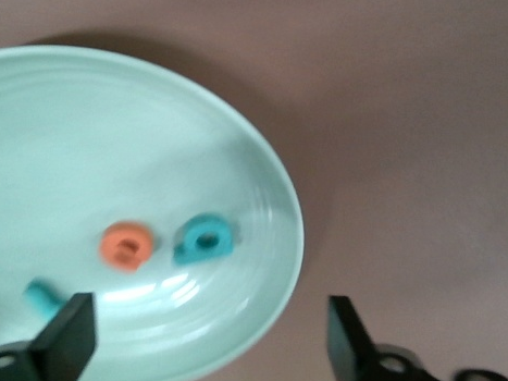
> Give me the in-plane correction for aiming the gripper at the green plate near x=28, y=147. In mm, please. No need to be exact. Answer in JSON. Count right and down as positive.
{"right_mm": -82, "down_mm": -60}
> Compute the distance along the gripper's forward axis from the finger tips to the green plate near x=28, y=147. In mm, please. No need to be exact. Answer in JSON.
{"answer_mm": 25}
